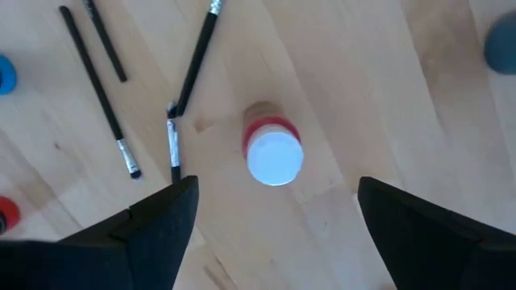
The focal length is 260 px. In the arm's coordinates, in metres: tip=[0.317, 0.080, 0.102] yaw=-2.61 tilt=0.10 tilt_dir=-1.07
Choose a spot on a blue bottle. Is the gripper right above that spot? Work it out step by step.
Blue bottle: at (501, 39)
Where the gripper would land: (279, 173)
Gap right in the picture ~ 0.173 m
Gap up in the picture ~ 0.072 m
Picture right, in the arm's axes = (cos(yaw), sin(yaw)) = (cos(-2.61), sin(-2.61)) = (-0.862, -0.507)
Picture up, in the arm's axes = (-sin(yaw), cos(yaw)) = (0.507, -0.862)
Move = gap right * picture right + gap up * picture up = 0.173 * (-0.862, -0.507) + 0.072 * (0.507, -0.862) = (-0.113, -0.150) m
Goal = tip + move = (0.317, 0.080) + (-0.113, -0.150) = (0.204, -0.070) m
Distance to move = sqrt((-0.113)**2 + (-0.150)**2) = 0.188 m
Lined up (within 0.02 m)? 0.188 >= 0.02, so no
